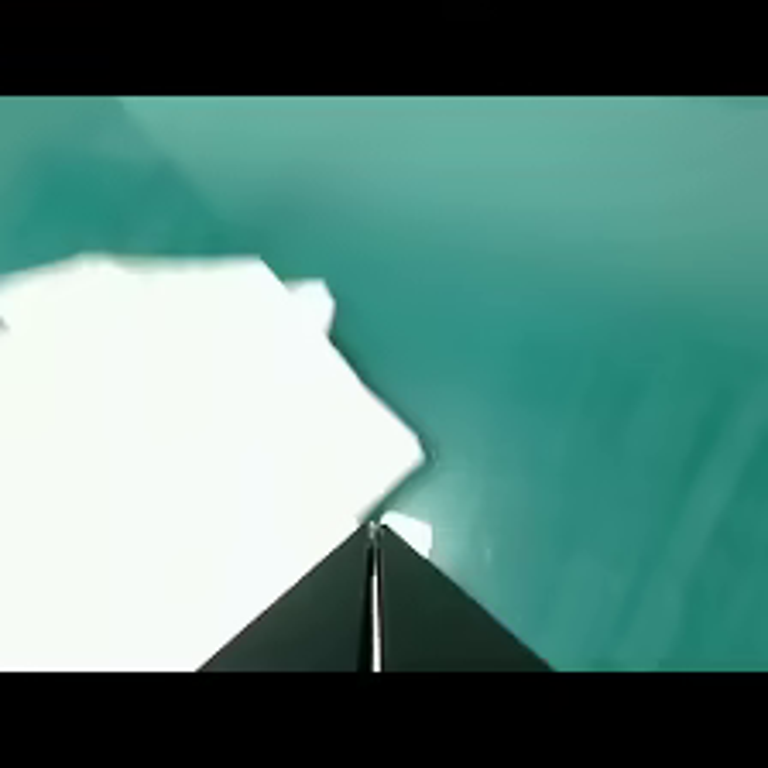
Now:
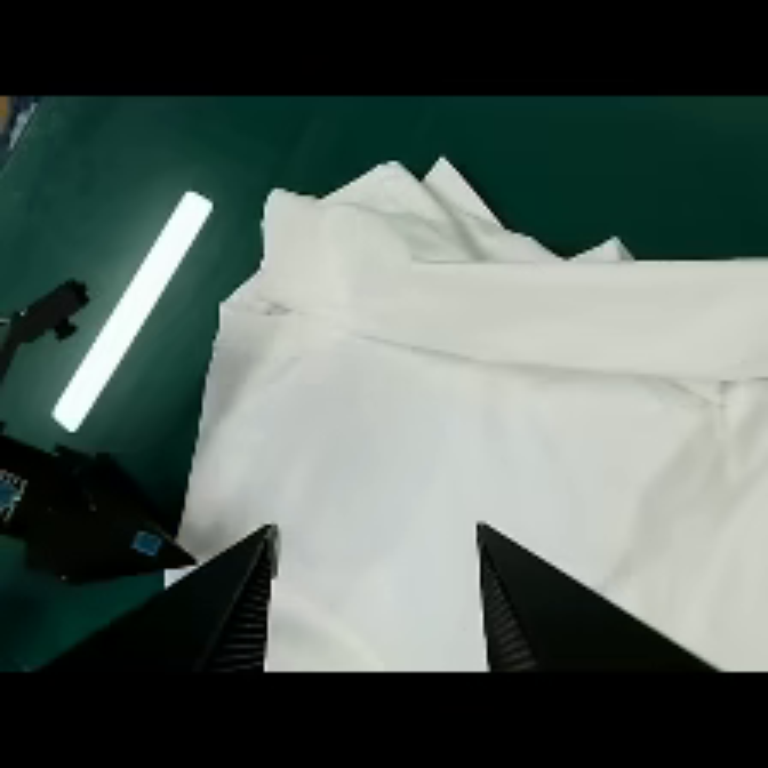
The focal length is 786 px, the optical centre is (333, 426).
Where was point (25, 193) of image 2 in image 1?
out of view
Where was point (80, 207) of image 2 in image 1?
out of view
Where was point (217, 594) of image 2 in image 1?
on the gripper
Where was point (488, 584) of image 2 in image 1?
on the gripper
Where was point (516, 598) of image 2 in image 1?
on the gripper
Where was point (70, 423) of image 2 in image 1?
out of view
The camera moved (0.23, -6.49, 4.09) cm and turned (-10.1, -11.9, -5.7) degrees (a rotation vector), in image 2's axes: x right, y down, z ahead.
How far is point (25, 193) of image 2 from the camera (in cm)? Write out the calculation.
Same point in image 1: out of view, so can't triangulate
Depth by eye: about 76.7 cm
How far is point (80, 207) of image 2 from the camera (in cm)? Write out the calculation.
Same point in image 1: out of view, so can't triangulate
Depth by eye: about 72.3 cm
